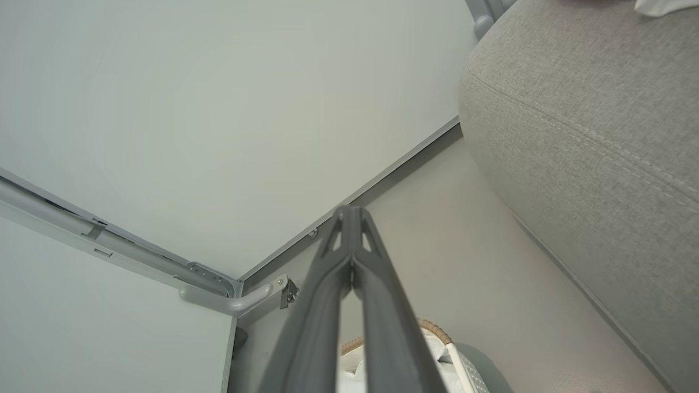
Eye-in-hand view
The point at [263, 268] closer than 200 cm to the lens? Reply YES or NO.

YES

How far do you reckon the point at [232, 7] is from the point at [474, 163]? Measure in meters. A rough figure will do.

0.59

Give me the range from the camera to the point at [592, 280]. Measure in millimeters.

259

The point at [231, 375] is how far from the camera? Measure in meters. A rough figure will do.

0.80

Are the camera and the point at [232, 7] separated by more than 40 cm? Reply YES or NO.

YES

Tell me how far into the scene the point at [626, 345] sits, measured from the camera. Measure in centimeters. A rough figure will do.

35

